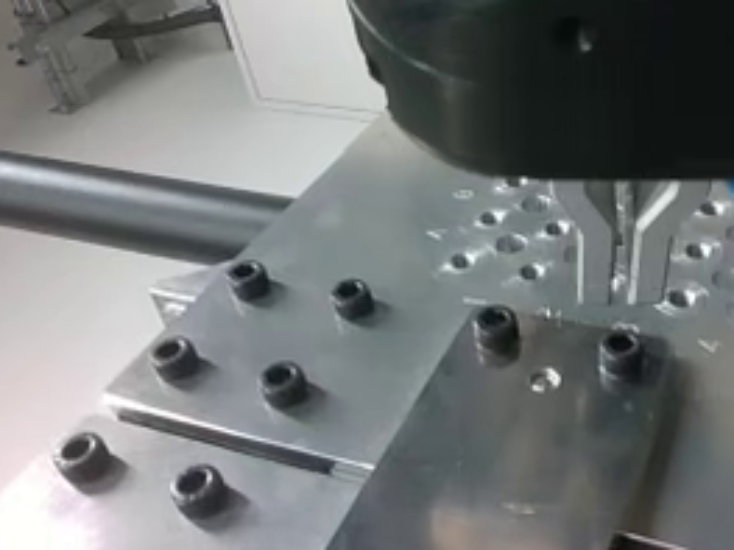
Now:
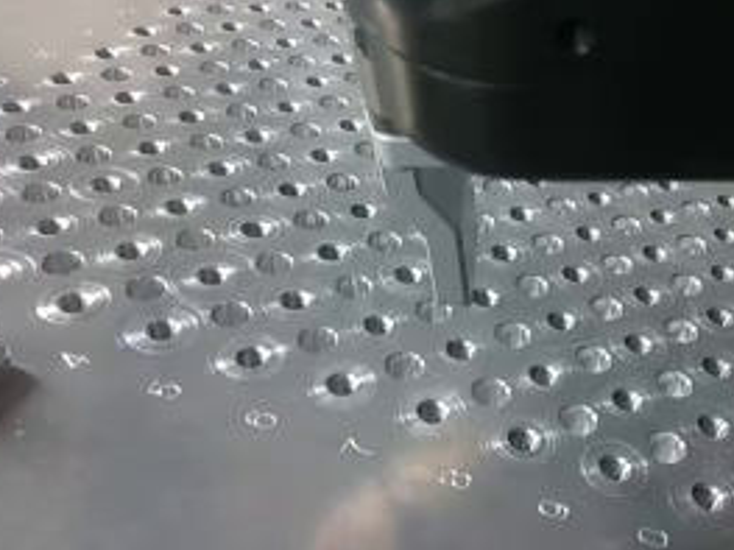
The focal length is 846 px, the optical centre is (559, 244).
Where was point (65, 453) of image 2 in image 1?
out of view
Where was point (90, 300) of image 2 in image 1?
[692, 294]
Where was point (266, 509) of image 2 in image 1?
out of view
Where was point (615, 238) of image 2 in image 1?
out of view
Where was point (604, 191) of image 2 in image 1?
out of view
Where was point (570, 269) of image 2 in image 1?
out of view
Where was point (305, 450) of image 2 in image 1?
out of view
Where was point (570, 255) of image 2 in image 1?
out of view
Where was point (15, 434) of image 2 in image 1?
[703, 407]
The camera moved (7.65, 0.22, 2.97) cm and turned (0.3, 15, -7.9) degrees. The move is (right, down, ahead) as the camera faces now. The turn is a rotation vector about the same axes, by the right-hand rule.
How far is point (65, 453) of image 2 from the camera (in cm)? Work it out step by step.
Match in image 1: out of view, so can't triangulate
Depth by eye ≈ 15.3 cm
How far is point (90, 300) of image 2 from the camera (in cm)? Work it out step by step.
Match in image 1: (692, 294)
Lens distortion: small
With the camera's turn undone = (692, 294) rotated by (-0.3, -15, 7.9) degrees = (461, 301)
Parallax in x = 461 − 90 = 371 px
Pixels from centre = 461 − 559 = -98 px
Depth = (focal length × move right − pixels from centre × move ahead) / parallax = (846 × 7.65 − (-98) × 2.97) / 371 = (6471.9 − (-291.06)) / 371 = 6762.96 / 371 = 18.2 cm
